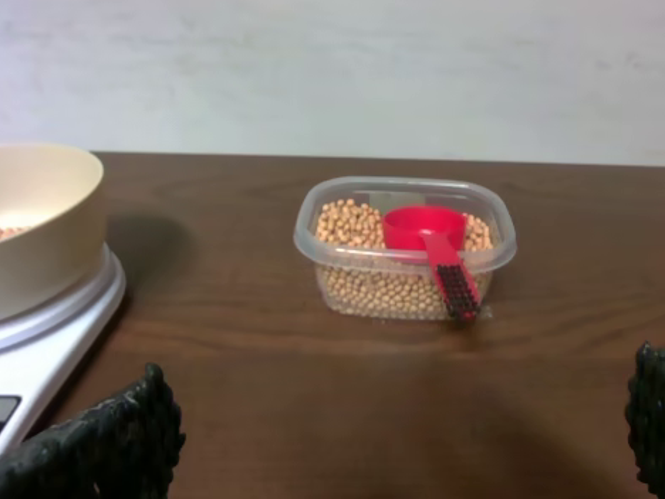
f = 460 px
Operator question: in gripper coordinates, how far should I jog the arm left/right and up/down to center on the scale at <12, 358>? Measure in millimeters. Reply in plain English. Move the gripper 232 millimeters to the left and 110 millimeters down.
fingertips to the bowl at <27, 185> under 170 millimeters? Nope
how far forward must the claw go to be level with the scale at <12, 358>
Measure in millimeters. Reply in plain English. 150 millimeters.
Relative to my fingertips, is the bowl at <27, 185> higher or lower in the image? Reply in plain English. In the image, the bowl at <27, 185> appears higher than the fingertips.
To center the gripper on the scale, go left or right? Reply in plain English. Confirmed: left.
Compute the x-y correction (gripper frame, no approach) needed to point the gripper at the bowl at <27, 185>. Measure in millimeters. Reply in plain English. The alignment correction needed for the bowl at <27, 185> in the gripper frame is 286 millimeters to the left and 38 millimeters down.
